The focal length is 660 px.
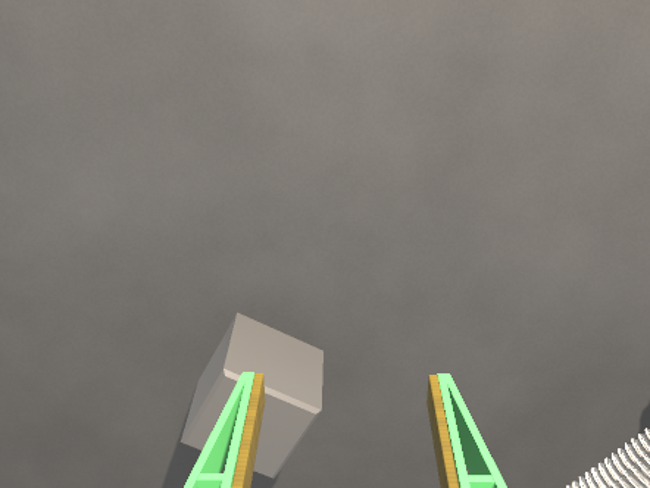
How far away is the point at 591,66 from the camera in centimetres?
17.3

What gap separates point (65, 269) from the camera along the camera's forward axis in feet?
0.67

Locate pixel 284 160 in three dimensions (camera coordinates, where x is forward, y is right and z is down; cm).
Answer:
(18.6, -1.1, -2.3)

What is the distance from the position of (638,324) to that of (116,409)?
0.17m

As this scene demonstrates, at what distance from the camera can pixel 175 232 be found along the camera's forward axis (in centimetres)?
19.7

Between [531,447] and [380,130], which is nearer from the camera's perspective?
[380,130]

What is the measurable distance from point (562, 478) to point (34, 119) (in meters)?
0.21

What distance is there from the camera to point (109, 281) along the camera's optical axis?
0.672 feet

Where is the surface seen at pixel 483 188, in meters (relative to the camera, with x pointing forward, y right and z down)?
(0.189, 0.045, -0.016)

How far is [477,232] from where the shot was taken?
0.640 ft

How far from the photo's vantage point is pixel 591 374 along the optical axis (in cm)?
21.8

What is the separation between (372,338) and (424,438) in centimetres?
4.7

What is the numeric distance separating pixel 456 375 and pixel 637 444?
6.0cm

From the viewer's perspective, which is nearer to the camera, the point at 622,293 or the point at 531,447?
the point at 622,293

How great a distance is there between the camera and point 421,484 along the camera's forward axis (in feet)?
0.79

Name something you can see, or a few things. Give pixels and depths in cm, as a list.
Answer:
- bolt (636, 465): 20.6 cm
- cube (284, 388): 18.8 cm

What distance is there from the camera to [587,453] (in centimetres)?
23.4

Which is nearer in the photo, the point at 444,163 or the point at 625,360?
the point at 444,163
